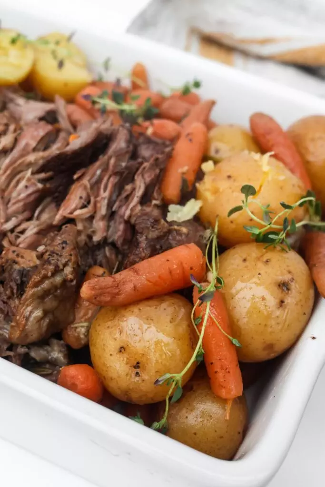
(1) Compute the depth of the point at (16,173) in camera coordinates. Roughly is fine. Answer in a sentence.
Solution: The point at (16,173) sits 13 in from the camera.
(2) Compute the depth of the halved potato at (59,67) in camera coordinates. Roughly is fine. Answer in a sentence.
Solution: The halved potato at (59,67) sits 16 in from the camera.
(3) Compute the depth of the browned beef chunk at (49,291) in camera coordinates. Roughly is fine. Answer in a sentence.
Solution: The browned beef chunk at (49,291) sits 12 in from the camera.
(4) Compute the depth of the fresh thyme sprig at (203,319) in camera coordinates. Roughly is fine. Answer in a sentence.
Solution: The fresh thyme sprig at (203,319) sits 11 in from the camera.
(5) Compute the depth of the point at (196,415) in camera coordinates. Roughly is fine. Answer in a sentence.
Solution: The point at (196,415) sits 12 in from the camera.
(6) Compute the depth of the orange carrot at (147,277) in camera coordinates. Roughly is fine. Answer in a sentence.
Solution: The orange carrot at (147,277) sits 12 in from the camera.
